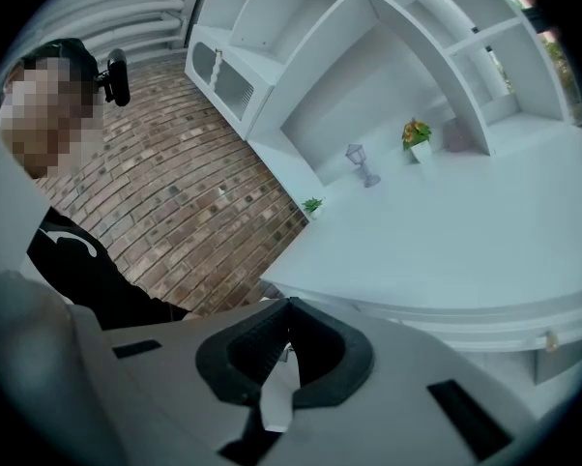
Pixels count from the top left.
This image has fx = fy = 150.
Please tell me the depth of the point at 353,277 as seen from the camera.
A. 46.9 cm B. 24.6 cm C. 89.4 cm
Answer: B. 24.6 cm
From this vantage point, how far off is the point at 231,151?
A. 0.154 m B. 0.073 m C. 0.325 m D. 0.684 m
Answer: D. 0.684 m
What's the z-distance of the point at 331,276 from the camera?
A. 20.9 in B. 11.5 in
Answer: B. 11.5 in
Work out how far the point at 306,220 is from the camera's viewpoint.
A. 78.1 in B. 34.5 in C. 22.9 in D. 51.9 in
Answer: B. 34.5 in
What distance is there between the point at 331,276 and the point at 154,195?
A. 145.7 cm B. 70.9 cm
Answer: B. 70.9 cm
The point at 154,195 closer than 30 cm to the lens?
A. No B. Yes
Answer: A. No
